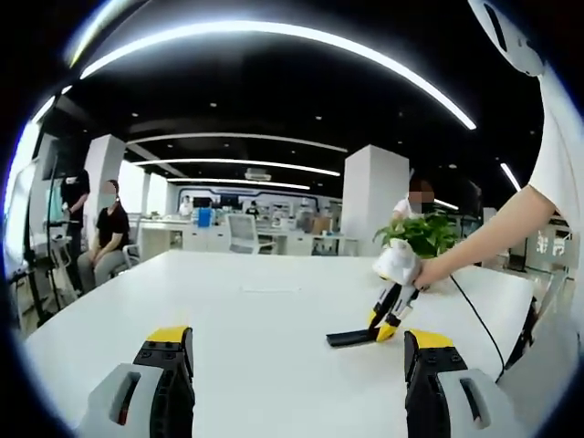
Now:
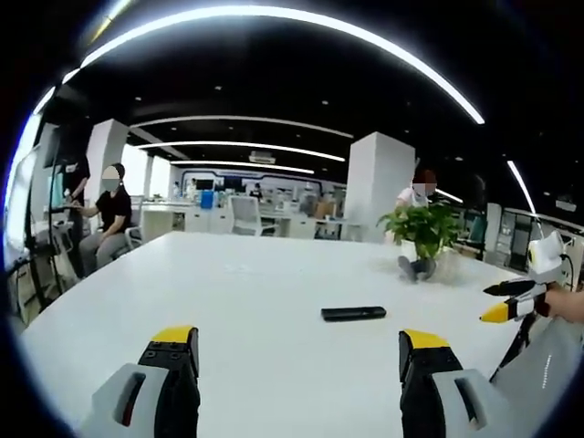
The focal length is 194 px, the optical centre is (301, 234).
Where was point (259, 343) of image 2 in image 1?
[261, 360]
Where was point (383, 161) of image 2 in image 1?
[378, 173]
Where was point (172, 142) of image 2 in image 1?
[169, 160]
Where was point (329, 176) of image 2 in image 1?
[325, 191]
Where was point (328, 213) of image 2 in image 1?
[325, 228]
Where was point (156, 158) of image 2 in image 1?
[153, 175]
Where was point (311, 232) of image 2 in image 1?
[308, 248]
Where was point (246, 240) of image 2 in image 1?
[244, 258]
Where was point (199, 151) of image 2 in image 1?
[196, 169]
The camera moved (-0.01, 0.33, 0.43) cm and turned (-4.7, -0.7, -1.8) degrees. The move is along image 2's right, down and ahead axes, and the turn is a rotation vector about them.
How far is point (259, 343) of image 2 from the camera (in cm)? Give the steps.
Same point in image 1: (261, 360)
Lens distortion: too large to triangulate
Estimated depth ≈ 27.3 cm
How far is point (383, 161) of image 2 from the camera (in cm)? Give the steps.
Same point in image 1: (378, 173)
Lens distortion: too large to triangulate
Estimated depth ≈ 280.7 cm
